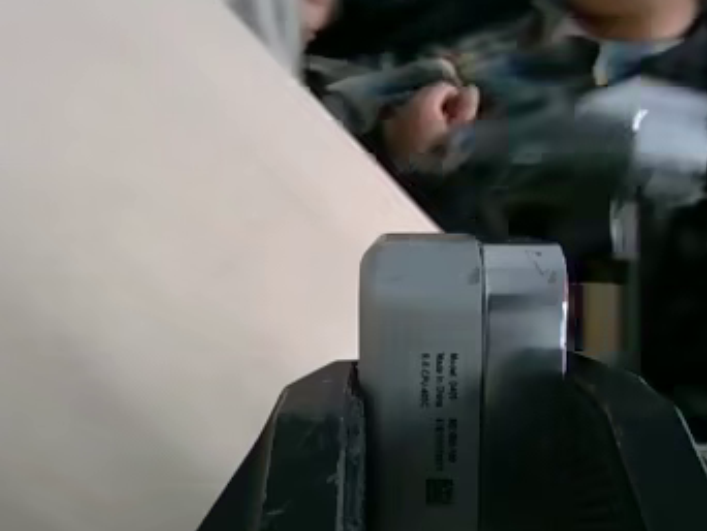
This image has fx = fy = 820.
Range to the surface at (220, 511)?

roughly 2.8 inches

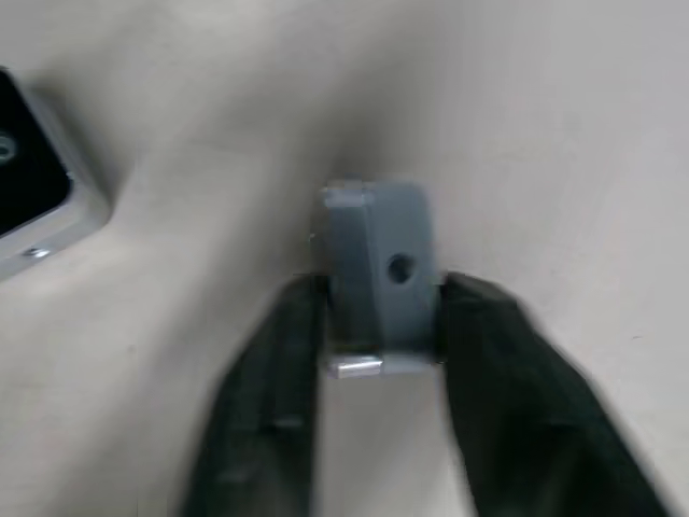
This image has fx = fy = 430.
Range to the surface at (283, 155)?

roughly 5.2 inches

